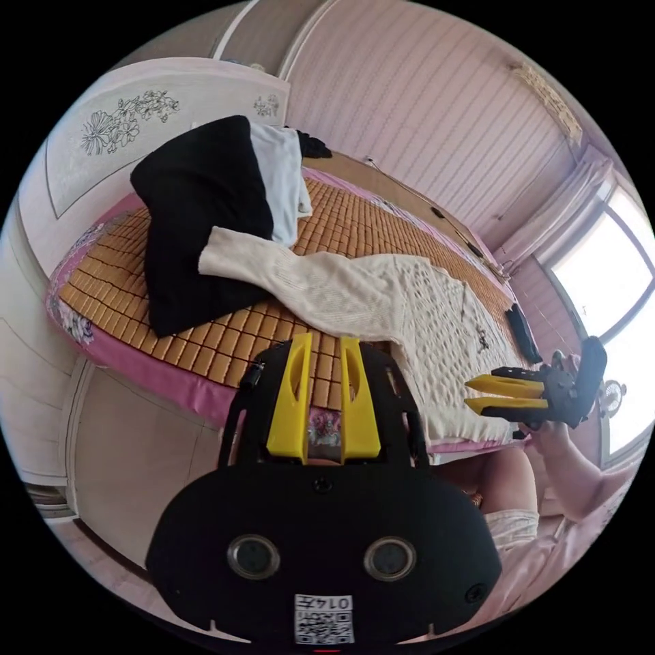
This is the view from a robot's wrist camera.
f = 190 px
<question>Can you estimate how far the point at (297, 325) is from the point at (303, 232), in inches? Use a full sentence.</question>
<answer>A straight line from the point at (303, 232) to the point at (297, 325) would be 10.6 inches long.</answer>
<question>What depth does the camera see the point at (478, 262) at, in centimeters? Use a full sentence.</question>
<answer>Measured from the camera, the point at (478, 262) is 97.4 centimeters away.</answer>
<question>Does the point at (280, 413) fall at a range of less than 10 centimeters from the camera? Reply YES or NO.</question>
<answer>YES</answer>
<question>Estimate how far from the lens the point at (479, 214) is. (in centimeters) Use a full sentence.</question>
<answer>The camera sees the point at (479, 214) at a depth of 139.4 centimeters.</answer>
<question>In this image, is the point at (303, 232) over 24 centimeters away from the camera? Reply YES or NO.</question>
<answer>YES</answer>
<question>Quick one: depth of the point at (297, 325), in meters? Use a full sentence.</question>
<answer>In this image, the depth of the point at (297, 325) is roughly 0.302 meters.</answer>
